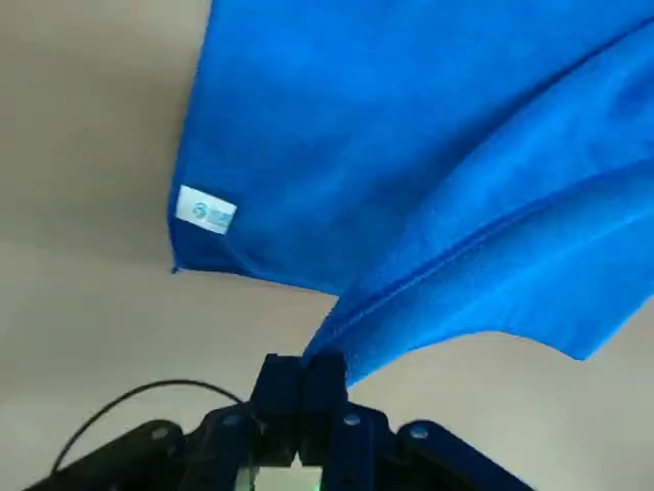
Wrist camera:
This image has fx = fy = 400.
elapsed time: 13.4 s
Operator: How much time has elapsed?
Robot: The elapsed time is 13.4 s.
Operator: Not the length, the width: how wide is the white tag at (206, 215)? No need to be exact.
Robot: ~2 cm
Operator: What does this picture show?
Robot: A black gripper holds a blue cloth over a plain, light-coloured surface.
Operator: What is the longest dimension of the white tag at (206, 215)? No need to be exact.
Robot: ~3 cm
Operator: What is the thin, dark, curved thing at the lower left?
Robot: It looks like a black cable.
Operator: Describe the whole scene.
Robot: A black gripper at the bottom of the view is pinching part of a blue cloth with a small white tag near one corner. The cloth is folded over on the right and lies against a plain beige surface. A thin black cable curves out on the left side of the gripper.
